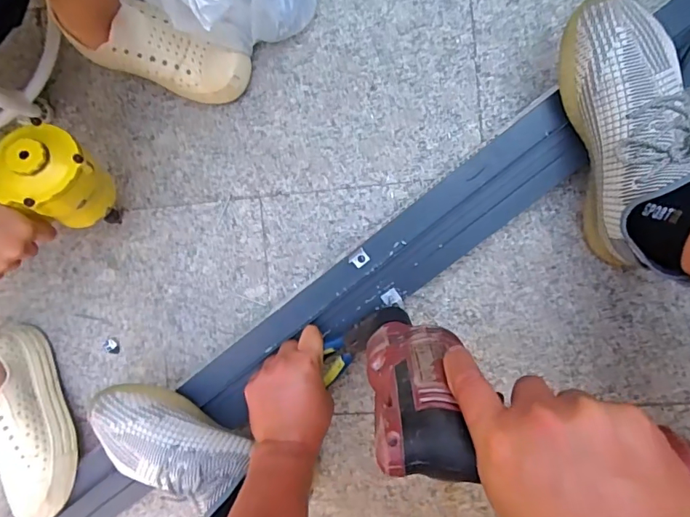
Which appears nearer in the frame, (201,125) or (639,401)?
(639,401)

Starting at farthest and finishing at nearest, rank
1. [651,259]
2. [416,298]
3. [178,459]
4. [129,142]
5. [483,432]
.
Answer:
[129,142], [416,298], [178,459], [651,259], [483,432]

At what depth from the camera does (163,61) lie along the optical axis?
0.60 meters

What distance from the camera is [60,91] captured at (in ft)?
2.32

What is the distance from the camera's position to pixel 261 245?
652mm

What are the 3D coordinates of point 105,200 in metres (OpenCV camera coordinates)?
(-0.274, -0.066, 0.555)

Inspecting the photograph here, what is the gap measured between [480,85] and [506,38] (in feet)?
0.21

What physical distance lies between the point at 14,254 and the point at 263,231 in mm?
276

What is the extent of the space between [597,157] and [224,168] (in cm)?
46.3

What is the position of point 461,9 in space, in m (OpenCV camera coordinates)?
(0.148, -0.317, 0.599)

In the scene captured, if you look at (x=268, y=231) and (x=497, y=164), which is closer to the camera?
(x=497, y=164)

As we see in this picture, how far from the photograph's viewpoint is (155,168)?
678mm

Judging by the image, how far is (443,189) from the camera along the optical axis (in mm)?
554

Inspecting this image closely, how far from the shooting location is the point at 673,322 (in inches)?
22.43

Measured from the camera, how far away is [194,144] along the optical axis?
66.8 cm

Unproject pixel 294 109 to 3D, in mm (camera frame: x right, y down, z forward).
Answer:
(-67, -200, 641)

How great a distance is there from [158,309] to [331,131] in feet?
1.15

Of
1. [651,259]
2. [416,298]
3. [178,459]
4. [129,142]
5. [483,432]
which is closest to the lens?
[483,432]

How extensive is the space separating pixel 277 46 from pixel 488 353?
49.4 centimetres

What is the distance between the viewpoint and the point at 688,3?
50.5 centimetres

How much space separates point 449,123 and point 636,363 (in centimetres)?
37.8

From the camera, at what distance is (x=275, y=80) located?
0.64 meters

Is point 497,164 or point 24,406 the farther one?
point 24,406
